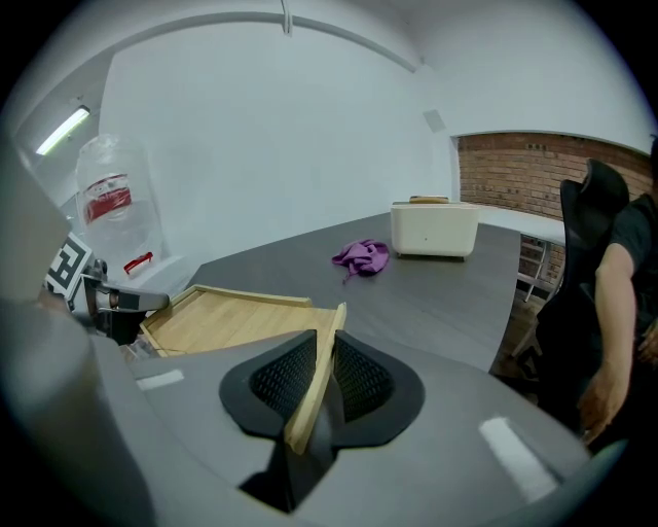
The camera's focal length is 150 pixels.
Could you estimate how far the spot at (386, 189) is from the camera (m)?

roughly 0.984 m

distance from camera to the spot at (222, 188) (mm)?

roughly 552 mm

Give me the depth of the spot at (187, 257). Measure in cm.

roughly 54.5 cm

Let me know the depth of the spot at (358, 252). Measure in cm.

roughly 37.2 cm

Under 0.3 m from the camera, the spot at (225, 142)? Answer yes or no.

no

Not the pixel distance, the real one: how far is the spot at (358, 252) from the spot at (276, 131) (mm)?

roughly 692 mm

